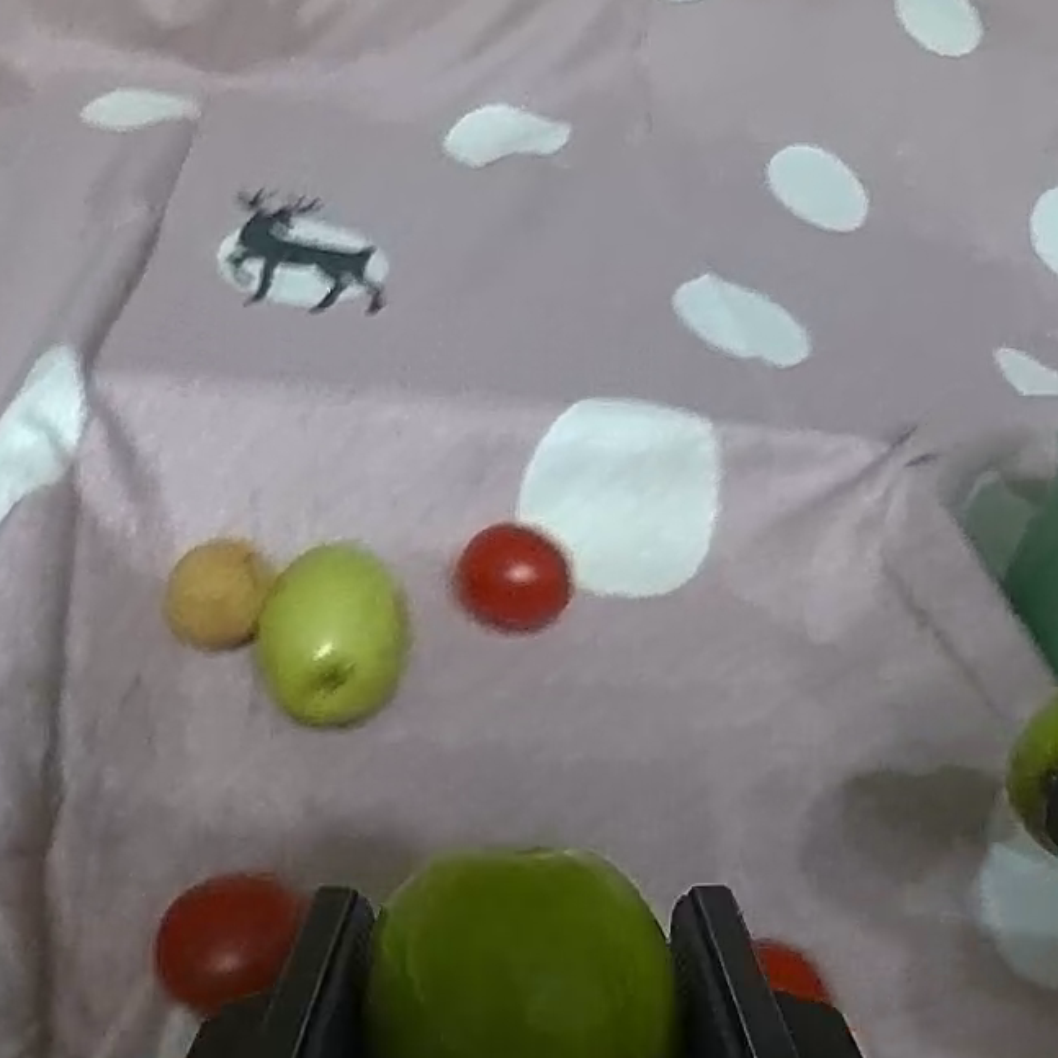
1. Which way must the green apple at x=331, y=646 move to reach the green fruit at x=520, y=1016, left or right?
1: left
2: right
2: right
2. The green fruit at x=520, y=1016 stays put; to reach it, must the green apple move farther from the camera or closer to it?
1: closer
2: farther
1: closer
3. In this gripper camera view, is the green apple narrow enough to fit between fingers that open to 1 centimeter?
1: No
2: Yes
1: No
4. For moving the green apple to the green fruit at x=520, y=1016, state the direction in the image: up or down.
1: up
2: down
2: down
